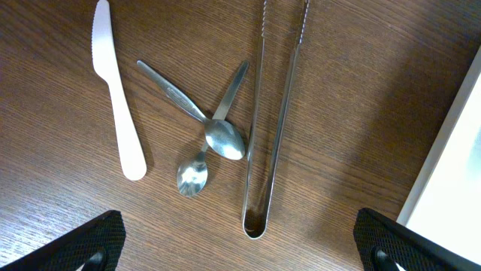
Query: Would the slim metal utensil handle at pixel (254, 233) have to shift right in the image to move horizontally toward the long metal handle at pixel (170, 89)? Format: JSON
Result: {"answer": "no"}
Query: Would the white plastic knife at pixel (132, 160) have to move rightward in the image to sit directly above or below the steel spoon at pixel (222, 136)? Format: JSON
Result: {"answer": "yes"}
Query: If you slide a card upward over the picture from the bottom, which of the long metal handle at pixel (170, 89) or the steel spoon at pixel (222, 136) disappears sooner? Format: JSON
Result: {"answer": "the steel spoon"}
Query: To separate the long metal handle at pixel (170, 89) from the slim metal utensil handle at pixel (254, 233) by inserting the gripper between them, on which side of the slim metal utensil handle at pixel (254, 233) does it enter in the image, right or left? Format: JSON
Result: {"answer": "left"}
